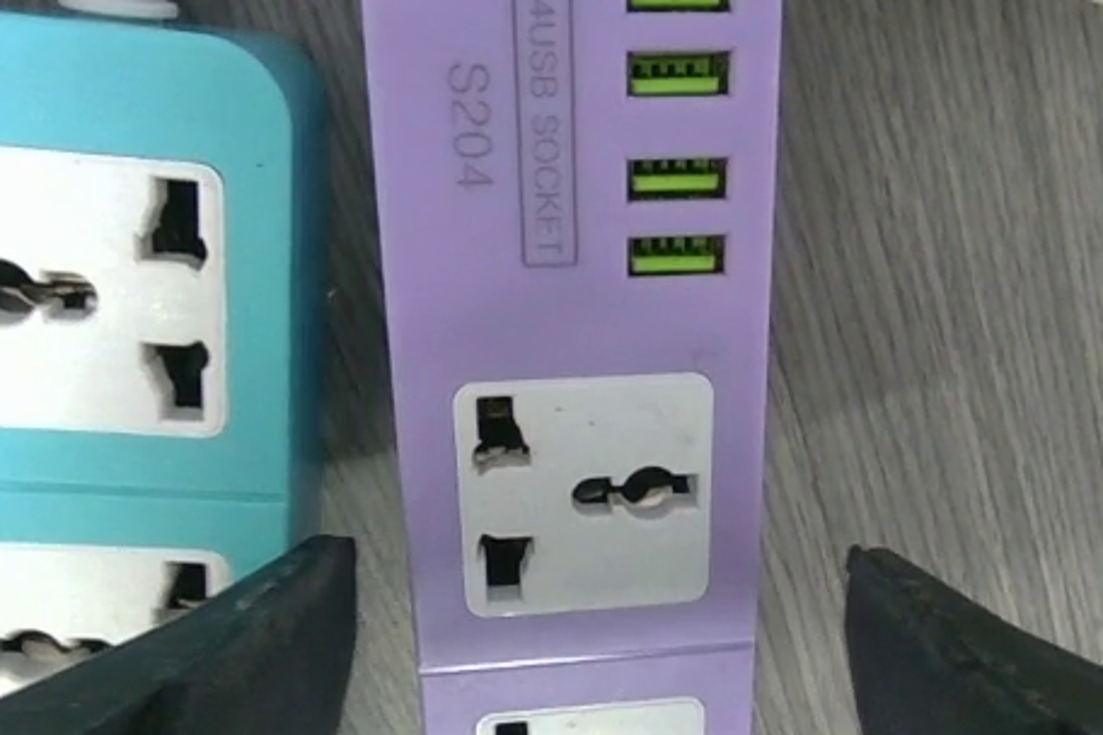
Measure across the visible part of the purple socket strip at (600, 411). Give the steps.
Physical size ≈ 4.8 cm
Opposite edges: (397, 411), (765, 411)
Size in the image = 765 − 397 = 368 px
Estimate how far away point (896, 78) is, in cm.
15.7
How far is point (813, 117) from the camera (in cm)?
15.7
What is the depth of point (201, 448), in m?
0.131
